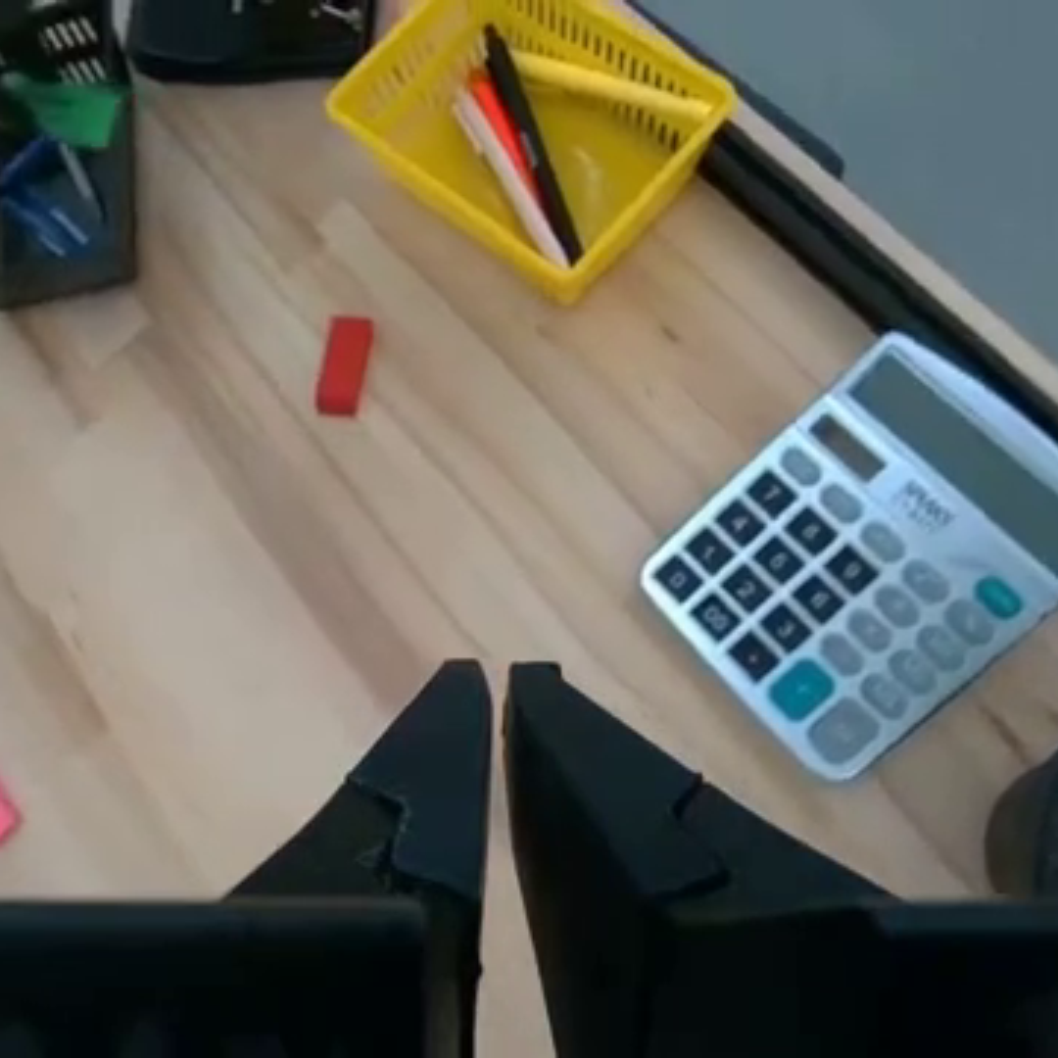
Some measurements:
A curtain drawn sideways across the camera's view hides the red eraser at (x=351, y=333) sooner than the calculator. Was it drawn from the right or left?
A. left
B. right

A

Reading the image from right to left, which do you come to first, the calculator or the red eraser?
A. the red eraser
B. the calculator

B

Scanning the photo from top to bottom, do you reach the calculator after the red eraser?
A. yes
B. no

A

